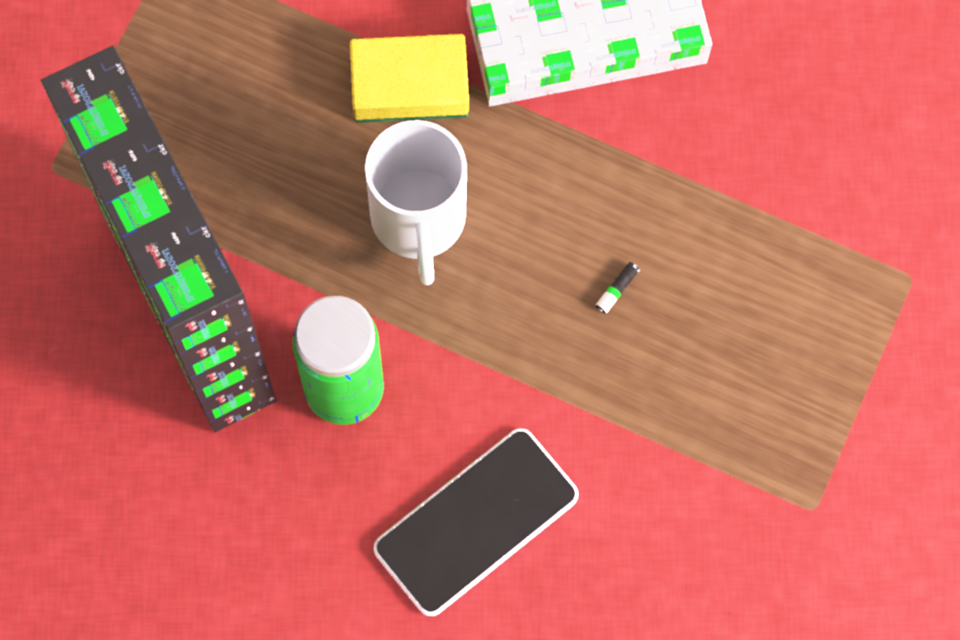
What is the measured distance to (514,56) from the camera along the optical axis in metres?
1.704

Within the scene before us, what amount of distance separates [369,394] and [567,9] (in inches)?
13.87

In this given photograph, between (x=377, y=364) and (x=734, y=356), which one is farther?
(x=734, y=356)

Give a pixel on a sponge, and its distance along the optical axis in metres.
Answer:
[409, 78], 1.704 metres

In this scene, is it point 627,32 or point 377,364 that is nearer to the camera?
point 377,364

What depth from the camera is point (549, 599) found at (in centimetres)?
162.5

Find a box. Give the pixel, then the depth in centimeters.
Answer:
(162, 236), 140.0 centimeters

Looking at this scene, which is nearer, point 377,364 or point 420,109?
point 377,364

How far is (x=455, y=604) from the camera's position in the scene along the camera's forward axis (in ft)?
5.325

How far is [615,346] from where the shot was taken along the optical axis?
1.680 meters

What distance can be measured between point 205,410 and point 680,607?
380mm

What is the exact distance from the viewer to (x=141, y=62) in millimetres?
1740

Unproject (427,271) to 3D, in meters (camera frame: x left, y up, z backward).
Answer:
(0.039, 0.036, -1.619)

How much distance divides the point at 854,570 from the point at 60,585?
0.591m

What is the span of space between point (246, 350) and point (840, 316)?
47.7cm

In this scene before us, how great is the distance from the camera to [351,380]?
1536 mm

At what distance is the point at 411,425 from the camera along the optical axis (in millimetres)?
1661

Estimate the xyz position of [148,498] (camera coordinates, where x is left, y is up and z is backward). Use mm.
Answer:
(249, -134, -1642)

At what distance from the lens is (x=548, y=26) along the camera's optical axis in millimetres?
1711
